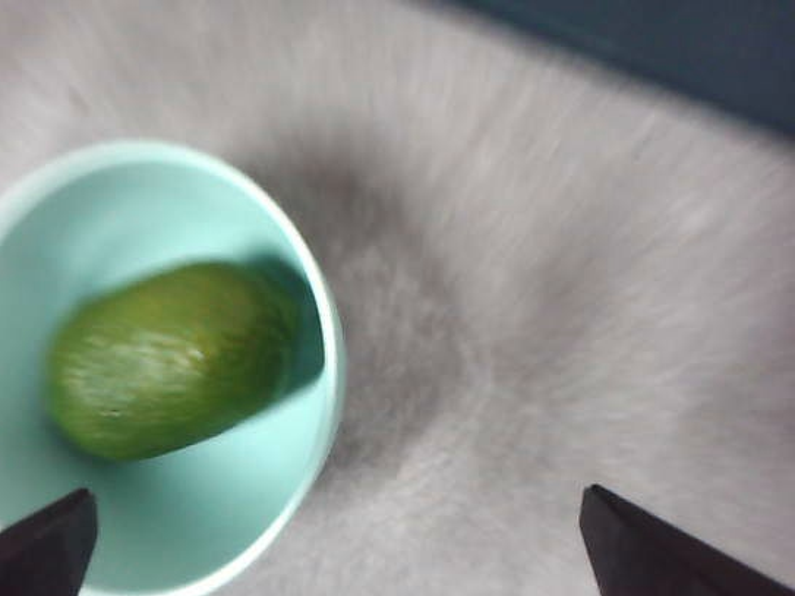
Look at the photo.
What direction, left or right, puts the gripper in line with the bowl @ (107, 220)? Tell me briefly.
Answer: Should be left.
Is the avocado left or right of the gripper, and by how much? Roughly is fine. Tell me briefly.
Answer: Looks like 4cm to the left.
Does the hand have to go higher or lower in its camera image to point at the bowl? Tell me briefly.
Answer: Looks like up.
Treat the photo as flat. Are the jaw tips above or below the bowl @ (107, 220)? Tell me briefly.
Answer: In the photo, the jaw tips are below the bowl @ (107, 220).
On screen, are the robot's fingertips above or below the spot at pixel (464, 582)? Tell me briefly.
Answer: The robot's fingertips appear above the spot at pixel (464, 582) in the frame.
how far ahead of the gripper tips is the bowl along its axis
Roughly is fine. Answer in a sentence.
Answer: The bowl is 10cm ahead.
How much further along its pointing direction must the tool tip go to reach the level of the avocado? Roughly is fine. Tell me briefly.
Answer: About 6cm, forward only.
